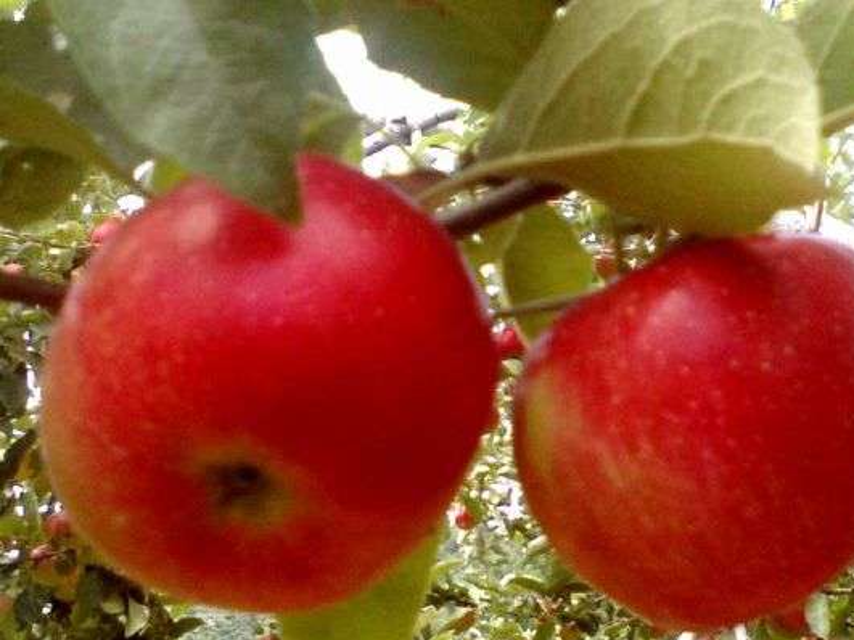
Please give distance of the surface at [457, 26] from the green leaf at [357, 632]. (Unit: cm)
12.8 centimeters
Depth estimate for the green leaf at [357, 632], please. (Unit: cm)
38.8 centimeters
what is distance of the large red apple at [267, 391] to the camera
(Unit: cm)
28.7 centimeters
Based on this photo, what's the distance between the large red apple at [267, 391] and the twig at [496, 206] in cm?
8.0 centimeters
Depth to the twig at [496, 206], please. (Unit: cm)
35.0 centimeters
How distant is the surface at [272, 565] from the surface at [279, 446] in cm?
3.0 centimeters
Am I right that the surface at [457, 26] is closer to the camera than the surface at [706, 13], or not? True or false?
False
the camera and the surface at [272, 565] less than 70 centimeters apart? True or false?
True
